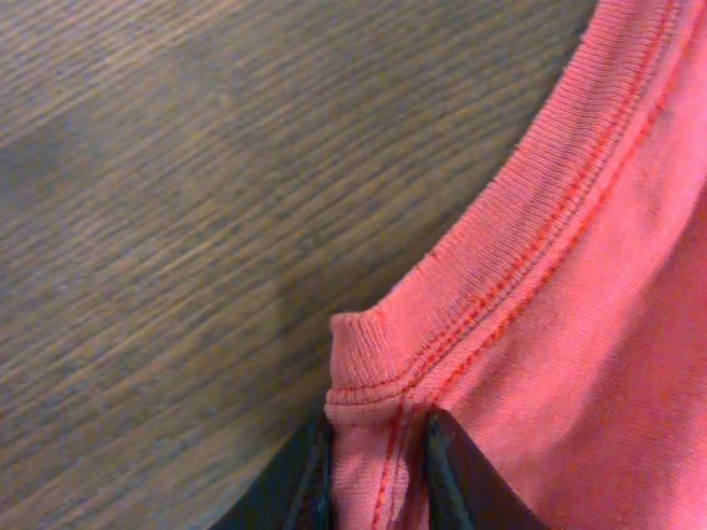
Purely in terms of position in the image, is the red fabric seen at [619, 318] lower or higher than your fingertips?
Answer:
Higher.
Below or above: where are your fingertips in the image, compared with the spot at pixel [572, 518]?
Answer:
Above.
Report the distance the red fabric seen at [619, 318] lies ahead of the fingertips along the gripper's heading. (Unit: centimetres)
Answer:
~1.5 cm.
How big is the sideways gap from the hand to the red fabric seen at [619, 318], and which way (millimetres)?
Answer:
51 mm to the right.
